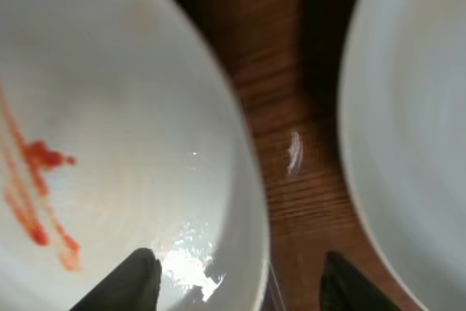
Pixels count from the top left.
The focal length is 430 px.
Q1. How far left or right should I steer the arm to line up with the glossy round plate at (38, 146)?
A1. 78 mm left, roughly.

Q2. Tell me the distance from the camera to the glossy round plate at (38, 146).
A2. Roughly 168 mm.

